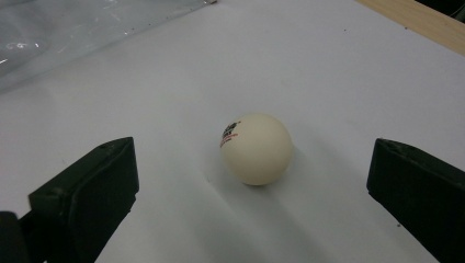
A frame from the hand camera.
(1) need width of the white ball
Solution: 1.4 inches
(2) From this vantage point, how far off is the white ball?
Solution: 4.5 inches
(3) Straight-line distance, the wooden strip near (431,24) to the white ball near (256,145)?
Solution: 10.9 inches
